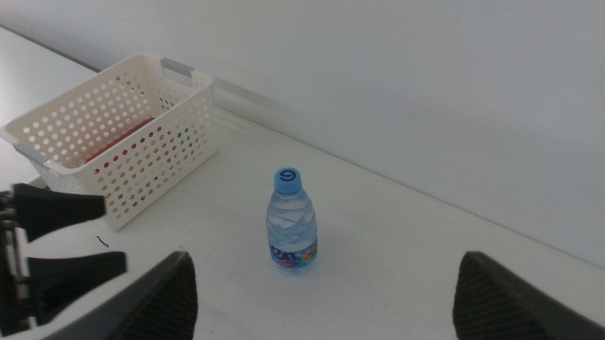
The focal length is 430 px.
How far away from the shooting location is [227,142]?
0.801 metres

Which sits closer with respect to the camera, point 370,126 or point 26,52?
point 370,126

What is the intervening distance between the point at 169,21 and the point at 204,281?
0.501 metres

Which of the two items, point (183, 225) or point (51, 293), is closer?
point (51, 293)

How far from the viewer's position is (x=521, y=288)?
0.093 m

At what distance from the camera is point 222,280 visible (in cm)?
58.8

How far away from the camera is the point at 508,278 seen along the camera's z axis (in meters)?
0.098

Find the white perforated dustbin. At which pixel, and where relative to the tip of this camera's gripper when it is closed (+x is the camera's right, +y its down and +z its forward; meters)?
(142, 142), offset (-0.234, -0.071, 0.490)

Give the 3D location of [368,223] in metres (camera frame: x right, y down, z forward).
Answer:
(0.100, 0.082, 0.654)

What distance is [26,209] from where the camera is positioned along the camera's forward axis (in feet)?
1.191

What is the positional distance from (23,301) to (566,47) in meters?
0.526

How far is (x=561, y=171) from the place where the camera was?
1.698ft

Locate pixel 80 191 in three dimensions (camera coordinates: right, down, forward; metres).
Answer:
(-0.296, 0.029, 0.574)

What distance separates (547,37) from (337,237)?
0.365 m

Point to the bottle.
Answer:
[294,224]

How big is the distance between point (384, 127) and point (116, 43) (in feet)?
2.247

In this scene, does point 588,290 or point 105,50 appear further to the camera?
point 105,50

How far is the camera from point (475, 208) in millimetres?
636

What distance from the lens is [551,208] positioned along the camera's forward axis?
0.558 m
